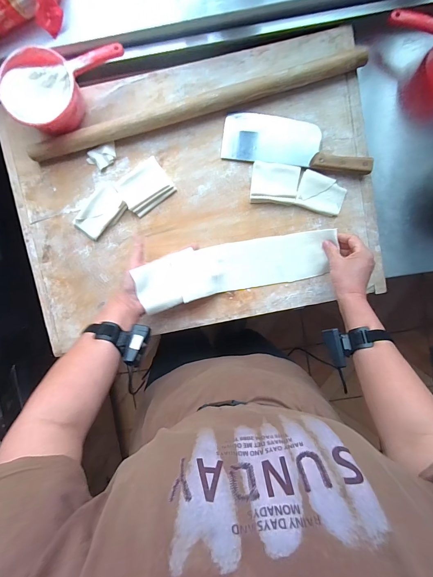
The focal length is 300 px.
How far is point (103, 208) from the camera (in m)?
0.64
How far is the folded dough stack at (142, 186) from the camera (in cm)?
63.6
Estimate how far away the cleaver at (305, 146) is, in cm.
61.7
